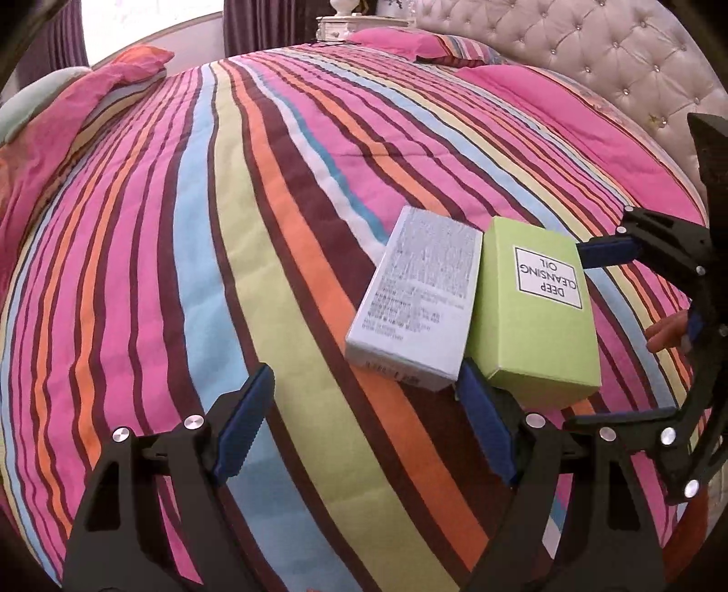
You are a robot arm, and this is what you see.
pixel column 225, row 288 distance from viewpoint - 14.7 cm
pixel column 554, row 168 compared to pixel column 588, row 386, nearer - pixel column 588, row 386
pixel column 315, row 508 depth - 9.3 cm
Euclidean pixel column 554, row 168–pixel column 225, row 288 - 39.4 cm
